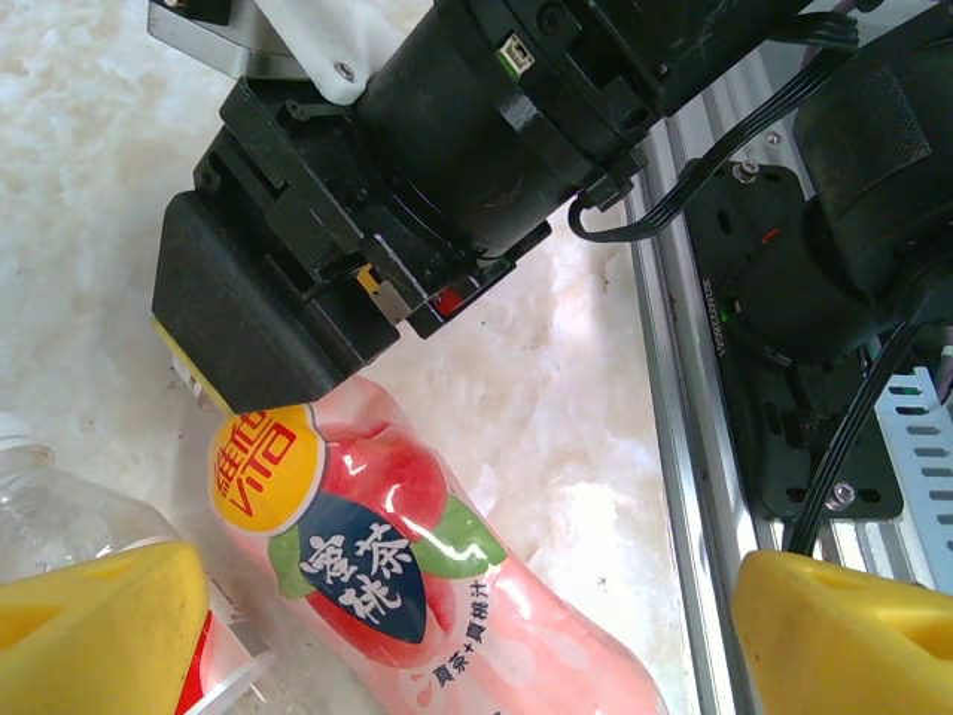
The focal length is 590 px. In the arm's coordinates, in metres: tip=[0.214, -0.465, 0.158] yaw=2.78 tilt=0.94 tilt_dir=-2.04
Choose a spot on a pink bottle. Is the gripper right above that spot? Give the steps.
Pink bottle: pixel (365, 532)
Going straight down, the gripper lands at: (431, 610)
Error right in the image ≈ -0.019 m
Error up in the image ≈ 0.019 m
Image right, in the arm's axes = (cos(yaw), sin(yaw)) = (cos(2.78), sin(2.78)) = (-0.935, 0.354)
Image up, in the arm's axes = (-sin(yaw), cos(yaw)) = (-0.354, -0.935)
Move = error right × image right + error up × image up = -0.019 × (-0.935, 0.354) + 0.019 × (-0.354, -0.935) = (0.011, -0.024) m
New position = tip + move = (0.214, -0.465) + (0.011, -0.024) = (0.225, -0.489) m
Distance to move = √(0.011² + (-0.024)²) = 0.026 m
Lined up (within 0.02 m)? 0.026 ≥ 0.02, so no
